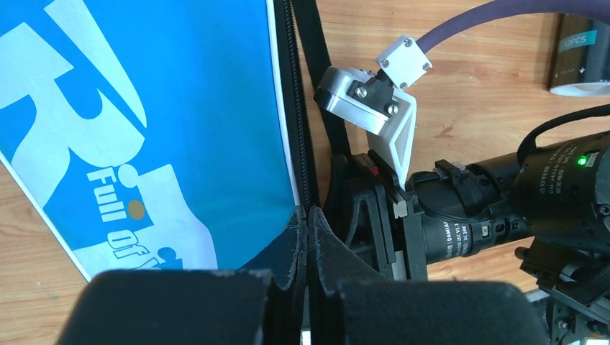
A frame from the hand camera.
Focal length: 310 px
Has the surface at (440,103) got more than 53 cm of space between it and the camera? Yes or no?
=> No
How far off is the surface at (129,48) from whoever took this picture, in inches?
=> 7 in
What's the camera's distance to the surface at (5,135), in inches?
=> 7 in
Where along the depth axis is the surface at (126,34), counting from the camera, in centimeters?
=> 18 cm
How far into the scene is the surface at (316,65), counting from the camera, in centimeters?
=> 25 cm
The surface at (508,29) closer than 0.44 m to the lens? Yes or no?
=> Yes
